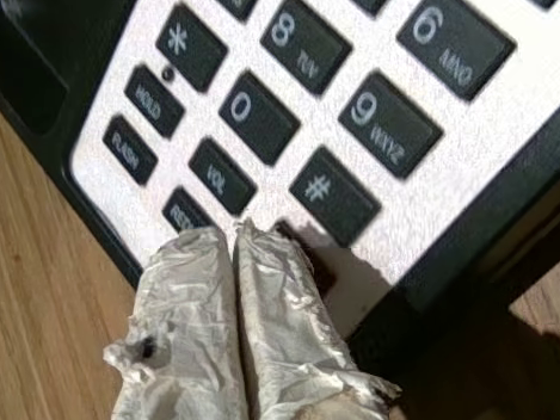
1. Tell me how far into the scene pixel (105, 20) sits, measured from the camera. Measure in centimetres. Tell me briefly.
Roughly 15.8 cm.
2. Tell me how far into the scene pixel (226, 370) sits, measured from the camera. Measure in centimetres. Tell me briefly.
Roughly 8.8 cm.
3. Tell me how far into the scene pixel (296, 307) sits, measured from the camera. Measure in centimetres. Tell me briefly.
Roughly 10.1 cm.
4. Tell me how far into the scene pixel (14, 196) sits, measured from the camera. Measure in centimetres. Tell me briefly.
Roughly 22.9 cm.
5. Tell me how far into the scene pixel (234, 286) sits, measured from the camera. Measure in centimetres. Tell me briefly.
Roughly 10.7 cm.
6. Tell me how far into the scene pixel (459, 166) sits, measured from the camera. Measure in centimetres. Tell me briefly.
Roughly 11.7 cm.
